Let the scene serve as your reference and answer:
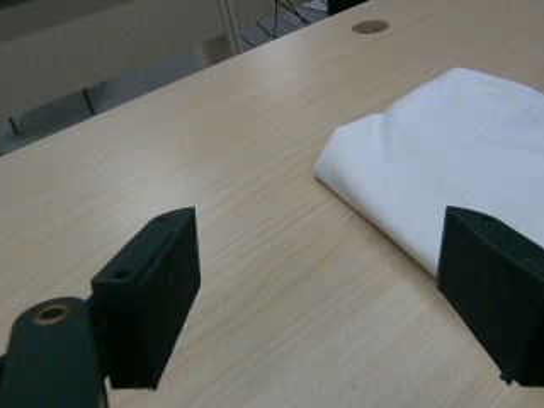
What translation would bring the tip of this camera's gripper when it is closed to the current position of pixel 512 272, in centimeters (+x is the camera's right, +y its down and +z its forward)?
(3.1, 0.7, -4.2)

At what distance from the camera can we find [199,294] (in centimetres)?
23.1

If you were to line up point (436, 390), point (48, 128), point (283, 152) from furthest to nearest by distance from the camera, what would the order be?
1. point (48, 128)
2. point (283, 152)
3. point (436, 390)

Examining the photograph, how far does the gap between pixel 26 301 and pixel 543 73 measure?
474mm

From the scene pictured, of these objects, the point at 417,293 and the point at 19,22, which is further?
the point at 19,22

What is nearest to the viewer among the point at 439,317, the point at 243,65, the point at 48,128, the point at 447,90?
the point at 439,317

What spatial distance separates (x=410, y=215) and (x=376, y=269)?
0.039m

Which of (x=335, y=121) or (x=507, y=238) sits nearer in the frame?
(x=507, y=238)

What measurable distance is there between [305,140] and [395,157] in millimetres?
100

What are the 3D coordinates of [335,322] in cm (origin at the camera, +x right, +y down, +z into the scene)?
(3.5, 6.5, 20.0)

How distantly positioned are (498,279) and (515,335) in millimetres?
11

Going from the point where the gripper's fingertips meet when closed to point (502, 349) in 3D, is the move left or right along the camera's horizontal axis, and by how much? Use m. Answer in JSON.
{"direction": "right", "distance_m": 0.032}

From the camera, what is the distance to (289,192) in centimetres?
28.3

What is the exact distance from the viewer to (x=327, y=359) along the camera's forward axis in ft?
0.613

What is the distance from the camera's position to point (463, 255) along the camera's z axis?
86mm

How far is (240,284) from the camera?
0.231m

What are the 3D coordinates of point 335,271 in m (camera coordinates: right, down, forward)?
(0.039, 0.041, 0.224)

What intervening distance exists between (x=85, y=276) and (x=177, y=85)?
0.285 meters

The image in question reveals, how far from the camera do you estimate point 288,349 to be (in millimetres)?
195

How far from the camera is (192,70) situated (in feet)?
6.884

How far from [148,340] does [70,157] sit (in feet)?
1.221

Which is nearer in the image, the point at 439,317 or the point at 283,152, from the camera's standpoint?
the point at 439,317

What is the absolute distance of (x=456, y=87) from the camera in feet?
0.921

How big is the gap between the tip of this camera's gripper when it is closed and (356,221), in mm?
144

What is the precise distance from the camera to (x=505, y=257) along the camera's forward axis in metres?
0.072

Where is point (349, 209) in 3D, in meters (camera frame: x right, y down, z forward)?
(0.055, 0.004, 0.258)

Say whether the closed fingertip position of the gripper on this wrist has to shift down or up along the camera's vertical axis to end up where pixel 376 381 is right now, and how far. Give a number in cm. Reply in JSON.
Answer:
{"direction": "down", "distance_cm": 7.9}
